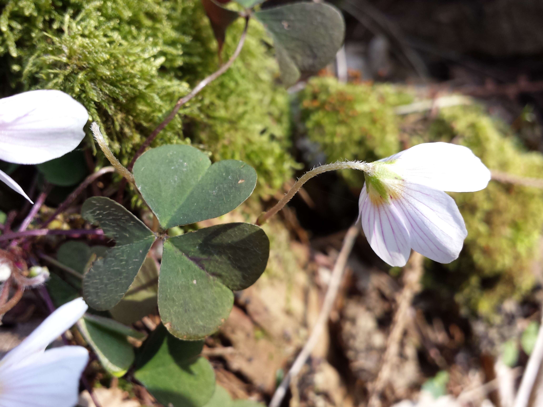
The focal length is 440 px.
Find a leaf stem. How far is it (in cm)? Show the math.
Position in the image: (191, 95)
Endpoints: (127, 167), (248, 15)
Size in the image = √((248 - 127)² + (167 - 15)²) = 194 px
Physical size ≈ 3.3 cm
Depth = focal length × physical size / size in the image = 440 × 3.3 / 194 = 7.5 cm
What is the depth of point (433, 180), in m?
0.055
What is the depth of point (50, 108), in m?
0.052
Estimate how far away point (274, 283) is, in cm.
10.0
